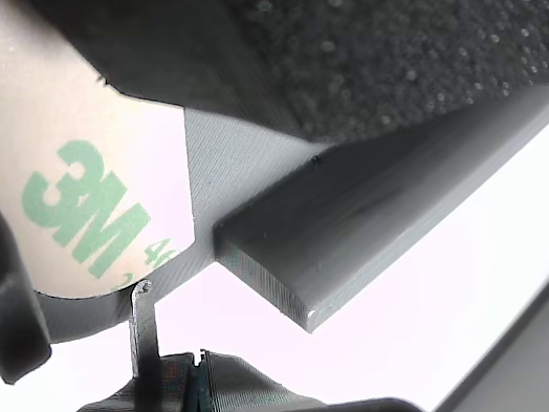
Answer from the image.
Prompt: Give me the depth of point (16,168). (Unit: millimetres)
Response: It's roughly 79 millimetres from the lens.

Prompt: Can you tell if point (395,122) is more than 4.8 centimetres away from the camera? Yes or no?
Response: Yes.

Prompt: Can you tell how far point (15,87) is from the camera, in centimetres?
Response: Estimated at 7.3 centimetres.

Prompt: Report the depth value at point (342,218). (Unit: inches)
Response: About 4.7 inches.

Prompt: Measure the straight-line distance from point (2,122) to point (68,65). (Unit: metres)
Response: My estimate is 0.010 metres.

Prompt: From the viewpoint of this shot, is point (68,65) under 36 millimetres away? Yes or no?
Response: No.

